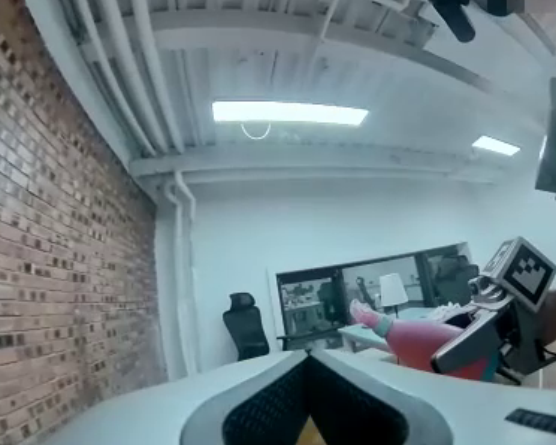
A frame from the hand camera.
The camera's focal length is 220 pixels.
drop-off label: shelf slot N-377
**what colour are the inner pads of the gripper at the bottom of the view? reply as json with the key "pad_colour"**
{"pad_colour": "black"}

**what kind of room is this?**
it's an indoor, office-like room with a brick wall on the left and white walls and ceiling.

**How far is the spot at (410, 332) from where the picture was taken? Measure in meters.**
0.23

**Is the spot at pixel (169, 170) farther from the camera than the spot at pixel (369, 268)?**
no

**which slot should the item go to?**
slot N-377

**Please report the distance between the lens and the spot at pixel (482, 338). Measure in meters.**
0.16

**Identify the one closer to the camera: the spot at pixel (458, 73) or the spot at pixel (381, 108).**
spot at pixel (458, 73)

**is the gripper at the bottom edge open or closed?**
it looks closed, with the finger tips meeting.

